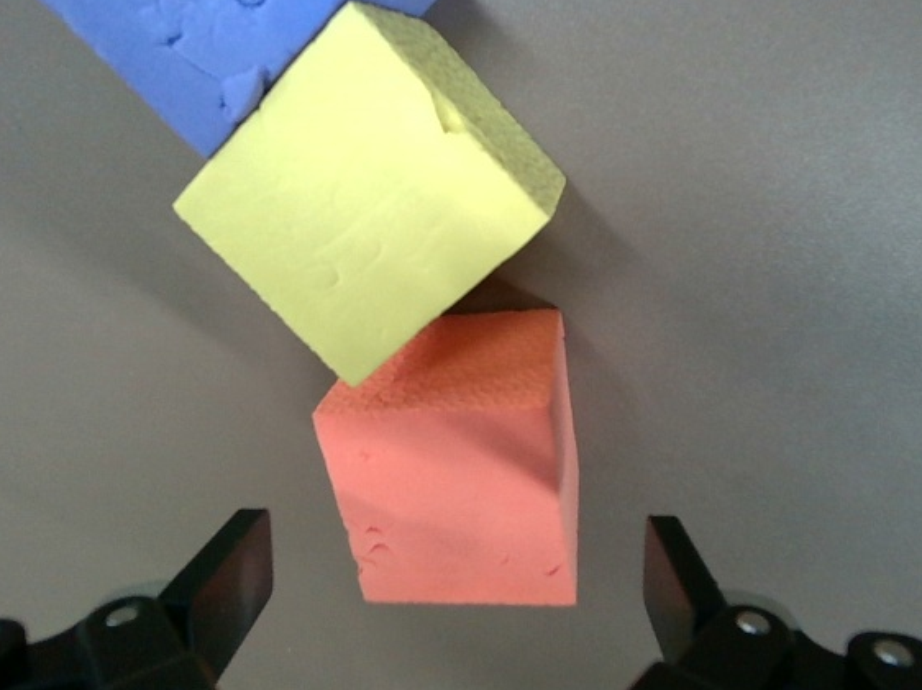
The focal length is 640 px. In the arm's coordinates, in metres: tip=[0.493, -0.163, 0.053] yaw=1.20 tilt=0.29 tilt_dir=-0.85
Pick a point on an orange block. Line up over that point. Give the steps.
Orange block: at (448, 451)
Going straight down, the gripper lands at: (459, 547)
Error right in the image ~ -0.001 m
Error up in the image ~ 0.031 m
Image right, in the arm's axes = (cos(yaw), sin(yaw)) = (cos(1.20), sin(1.20)) = (0.362, 0.932)
Image up, in the arm's axes = (-sin(yaw), cos(yaw)) = (-0.932, 0.362)
Move = error right * image right + error up * image up = -0.001 * (0.362, 0.932) + 0.031 * (-0.932, 0.362) = (-0.029, 0.010) m
Target = tip + move = (0.493, -0.163) + (-0.029, 0.010) = (0.464, -0.153) m
Length of the move = sqrt((-0.029)**2 + 0.010**2) = 0.031 m
Lined up before the move (within 0.02 m)? 0.031 >= 0.02, so no
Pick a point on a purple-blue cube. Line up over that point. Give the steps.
Purple-blue cube: at (196, 0)
Going straight down, the gripper lands at: (459, 547)
Error right in the image ~ -0.048 m
Error up in the image ~ 0.131 m
Image right, in the arm's axes = (cos(yaw), sin(yaw)) = (cos(1.20), sin(1.20)) = (0.362, 0.932)
Image up, in the arm's axes = (-sin(yaw), cos(yaw)) = (-0.932, 0.362)
Move = error right * image right + error up * image up = -0.048 * (0.362, 0.932) + 0.131 * (-0.932, 0.362) = (-0.139, 0.003) m
Target = tip + move = (0.493, -0.163) + (-0.139, 0.003) = (0.354, -0.160) m
Length of the move = sqrt((-0.139)**2 + 0.003**2) = 0.139 m
Lined up before the move (within 0.02 m)? 0.139 >= 0.02, so no
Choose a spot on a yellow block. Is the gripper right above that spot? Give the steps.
Yellow block: at (379, 184)
Going straight down, the gripper lands at: (459, 547)
Error right in the image ~ -0.012 m
Error up in the image ~ 0.094 m
Image right, in the arm's axes = (cos(yaw), sin(yaw)) = (cos(1.20), sin(1.20)) = (0.362, 0.932)
Image up, in the arm's axes = (-sin(yaw), cos(yaw)) = (-0.932, 0.362)
Move = error right * image right + error up * image up = -0.012 * (0.362, 0.932) + 0.094 * (-0.932, 0.362) = (-0.092, 0.023) m
Target = tip + move = (0.493, -0.163) + (-0.092, 0.023) = (0.401, -0.140) m
Length of the move = sqrt((-0.092)**2 + 0.023**2) = 0.095 m
Lined up (within 0.02 m)? 0.095 >= 0.02, so no
